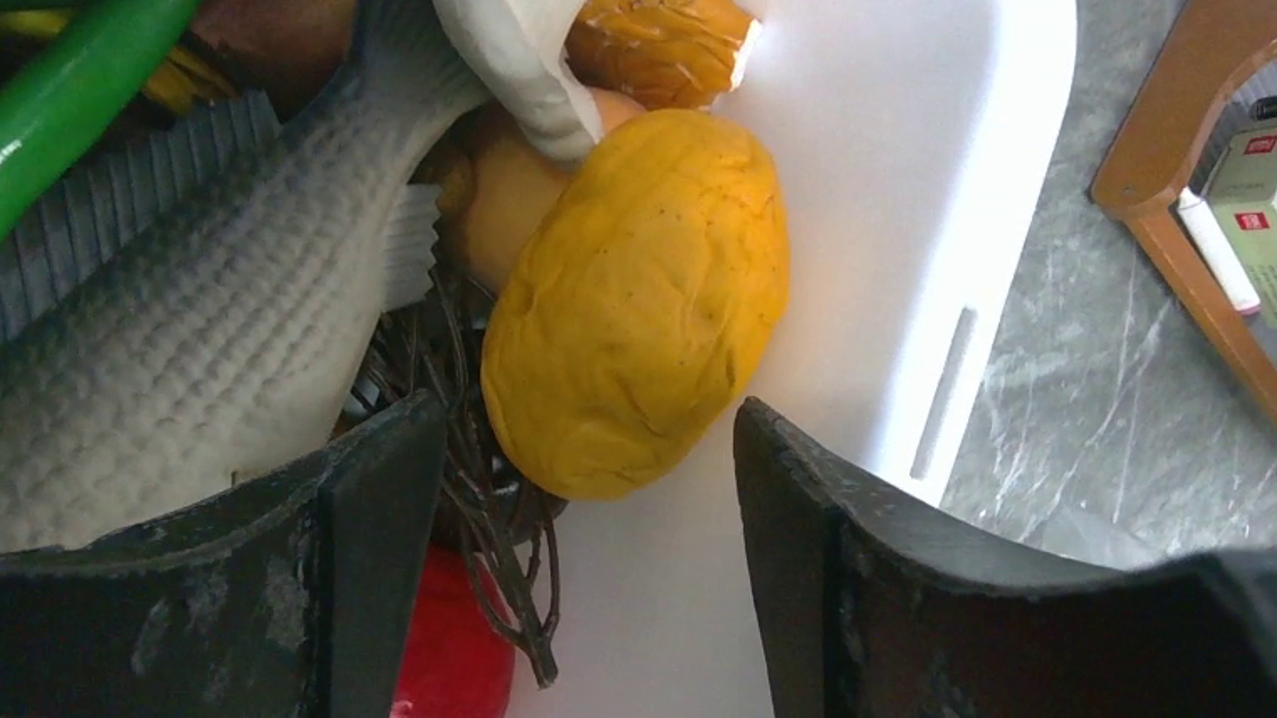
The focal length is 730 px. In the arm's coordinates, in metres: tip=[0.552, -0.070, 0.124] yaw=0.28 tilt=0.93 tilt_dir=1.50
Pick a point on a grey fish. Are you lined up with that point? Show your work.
Grey fish: pixel (170, 386)
Spot straight below the gripper: (586, 404)
Error right in the picture: about -0.076 m
Error up in the picture: about 0.005 m
Picture right, in the arm's axes = (cos(yaw), sin(yaw)) = (cos(0.28), sin(0.28)) = (0.961, 0.276)
Picture up, in the arm's axes = (-sin(yaw), cos(yaw)) = (-0.276, 0.961)
Move = error right * picture right + error up * picture up = -0.076 * (0.961, 0.276) + 0.005 * (-0.276, 0.961) = (-0.074, -0.016) m
Goal = tip + move = (0.552, -0.070) + (-0.074, -0.016) = (0.478, -0.086) m
Length of the move = sqrt((-0.074)^2 + (-0.016)^2) = 0.076 m
Lined up (within 0.02 m)? 0.076 >= 0.02, so no
